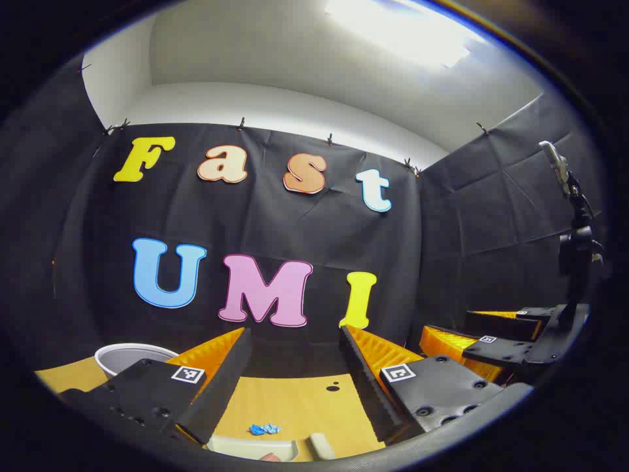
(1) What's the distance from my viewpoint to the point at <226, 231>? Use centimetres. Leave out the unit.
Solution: 63.2
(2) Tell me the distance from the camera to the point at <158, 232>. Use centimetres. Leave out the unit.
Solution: 54.8
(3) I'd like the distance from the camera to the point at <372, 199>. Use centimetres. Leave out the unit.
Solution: 87.5
